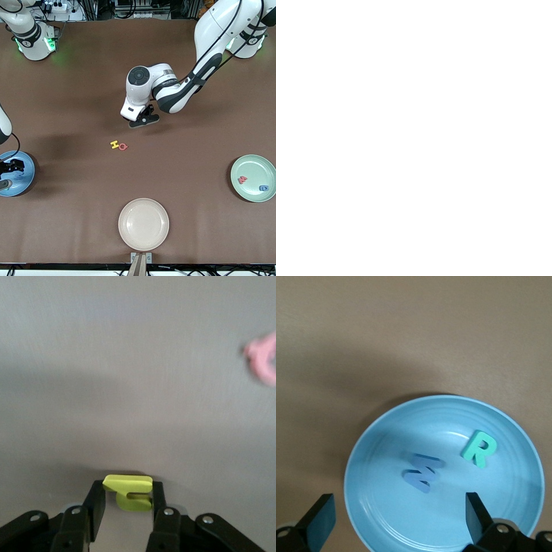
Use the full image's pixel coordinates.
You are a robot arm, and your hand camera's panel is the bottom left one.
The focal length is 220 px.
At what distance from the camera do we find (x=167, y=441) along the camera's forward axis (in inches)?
6.38

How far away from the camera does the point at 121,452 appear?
0.163 meters

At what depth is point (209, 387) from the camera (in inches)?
6.15

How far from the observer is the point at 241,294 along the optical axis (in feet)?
0.482

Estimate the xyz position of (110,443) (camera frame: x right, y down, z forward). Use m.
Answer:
(-0.020, 0.022, 0.162)

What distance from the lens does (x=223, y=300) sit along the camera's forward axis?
0.148m

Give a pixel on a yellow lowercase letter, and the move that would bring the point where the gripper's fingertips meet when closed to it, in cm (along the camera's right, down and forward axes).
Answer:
[129,493], offset (0.1, -0.8, -0.7)

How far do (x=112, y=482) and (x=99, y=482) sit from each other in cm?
1.1

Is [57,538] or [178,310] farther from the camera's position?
[178,310]

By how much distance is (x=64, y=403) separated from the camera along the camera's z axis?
15.7 centimetres

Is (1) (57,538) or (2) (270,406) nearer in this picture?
(1) (57,538)

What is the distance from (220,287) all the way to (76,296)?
0.094 metres

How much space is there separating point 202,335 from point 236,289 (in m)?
0.037

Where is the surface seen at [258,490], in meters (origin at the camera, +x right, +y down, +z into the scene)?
(0.093, 0.059, 0.168)

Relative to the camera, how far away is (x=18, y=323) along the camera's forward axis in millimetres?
149

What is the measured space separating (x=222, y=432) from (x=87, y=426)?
3.85 inches

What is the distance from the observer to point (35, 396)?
0.156m
